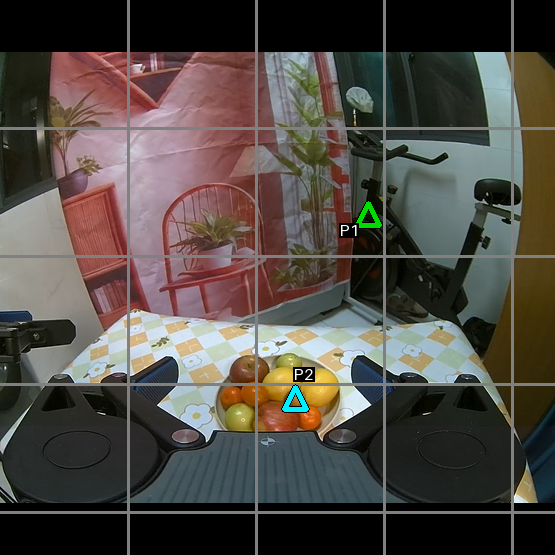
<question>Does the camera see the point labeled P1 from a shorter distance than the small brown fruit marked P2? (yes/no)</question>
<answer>No</answer>
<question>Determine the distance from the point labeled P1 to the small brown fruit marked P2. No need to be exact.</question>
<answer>Around 1180 mm</answer>
